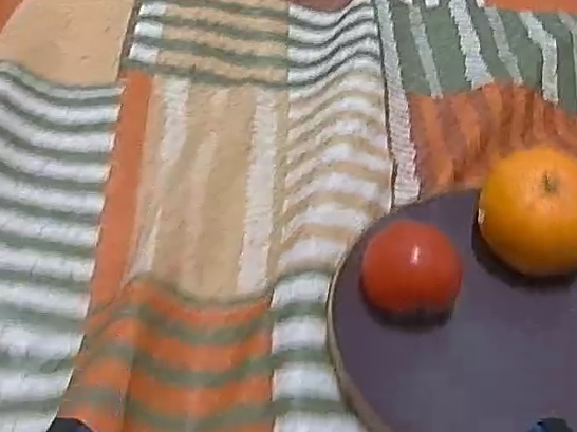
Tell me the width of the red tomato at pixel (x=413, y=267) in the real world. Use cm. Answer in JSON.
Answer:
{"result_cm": 4.7}
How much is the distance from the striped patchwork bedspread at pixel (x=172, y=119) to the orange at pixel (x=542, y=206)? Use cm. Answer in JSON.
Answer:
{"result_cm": 24.4}
